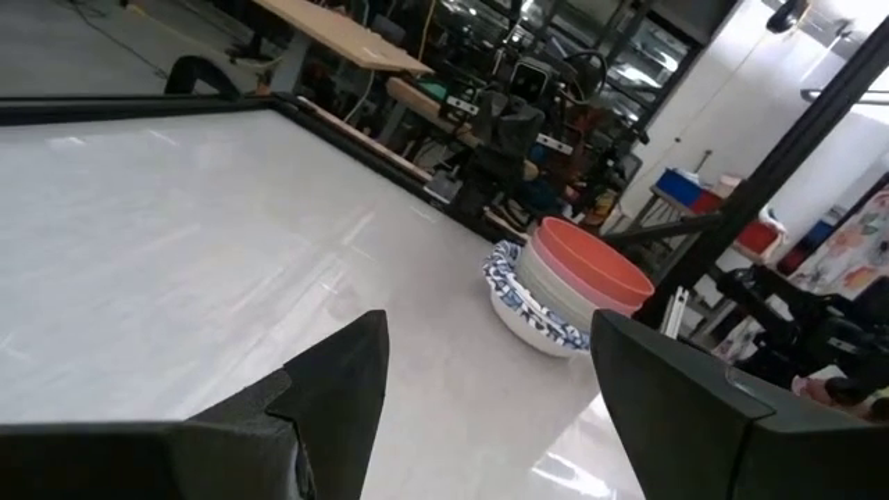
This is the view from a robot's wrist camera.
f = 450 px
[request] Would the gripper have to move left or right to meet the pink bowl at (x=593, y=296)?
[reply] Right, I think.
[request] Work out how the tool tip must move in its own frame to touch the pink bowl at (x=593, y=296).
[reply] Move 5.7 in right, 6.0 in down and 13.4 in forward.
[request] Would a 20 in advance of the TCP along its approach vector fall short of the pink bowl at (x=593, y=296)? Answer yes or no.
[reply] No
